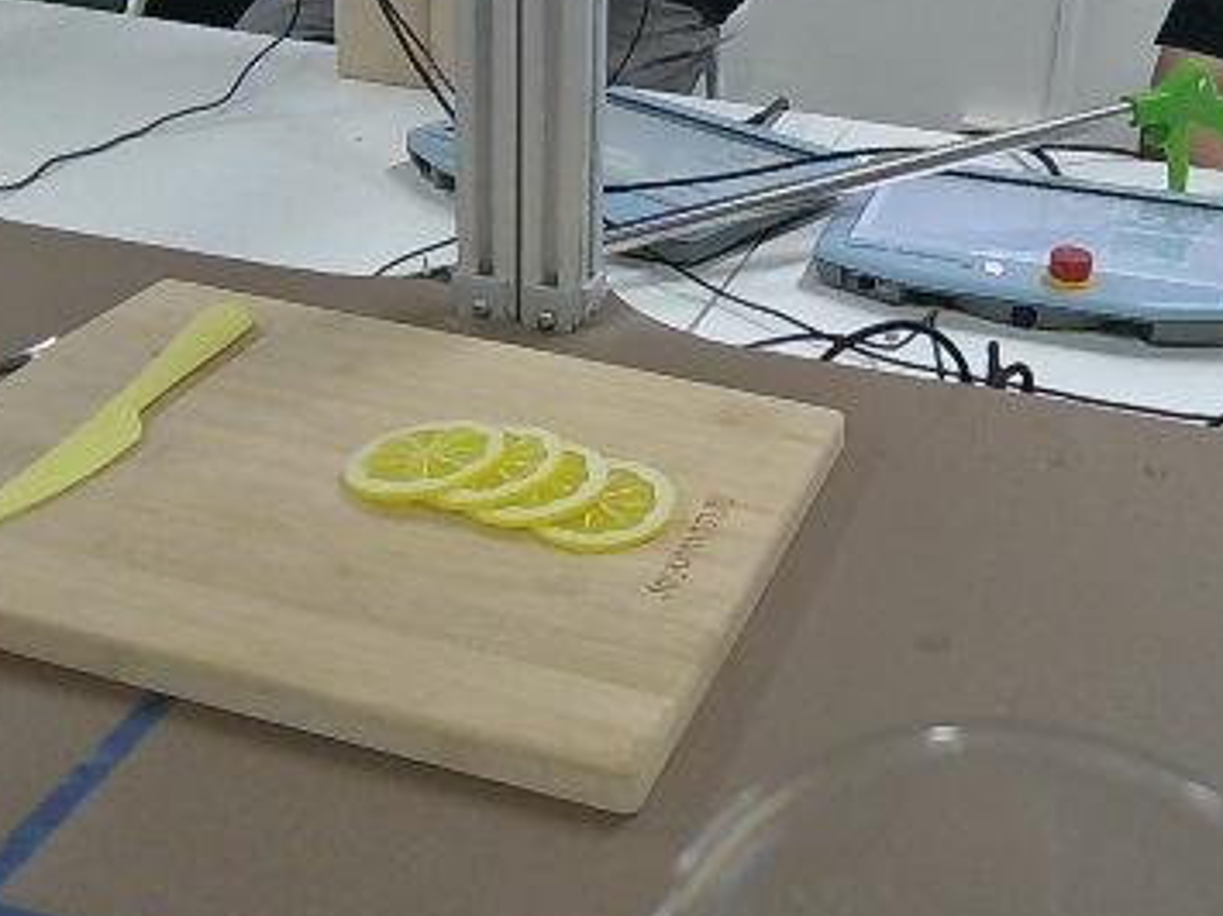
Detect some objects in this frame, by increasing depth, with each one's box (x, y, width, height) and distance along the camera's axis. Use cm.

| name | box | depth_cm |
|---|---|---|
| yellow lemon slice | [531, 461, 148, 93] | 58.3 |
| yellow lemon slice | [469, 441, 141, 86] | 59.1 |
| yellow lemon slice | [341, 420, 162, 83] | 59.6 |
| yellow lemon slice | [427, 427, 138, 86] | 59.6 |

